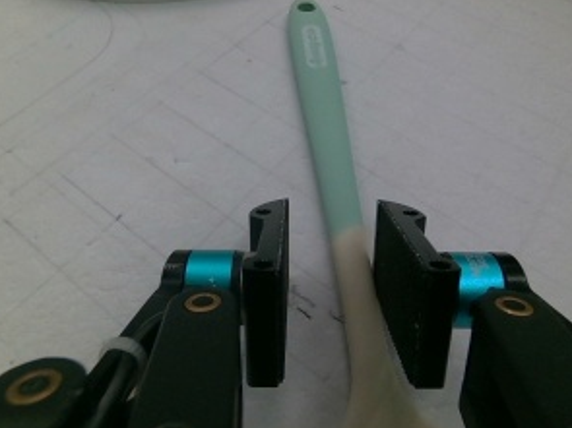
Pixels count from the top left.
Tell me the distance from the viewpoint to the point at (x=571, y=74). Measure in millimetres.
Estimated at 159 millimetres.
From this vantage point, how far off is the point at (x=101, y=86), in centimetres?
Depth: 14.7 centimetres.
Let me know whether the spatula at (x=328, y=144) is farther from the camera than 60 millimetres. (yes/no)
Yes
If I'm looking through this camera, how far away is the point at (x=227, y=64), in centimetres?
Looks like 15.5 centimetres.
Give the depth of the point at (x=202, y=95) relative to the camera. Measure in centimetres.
Approximately 14.6 centimetres.
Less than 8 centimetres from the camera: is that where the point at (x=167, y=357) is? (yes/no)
Yes
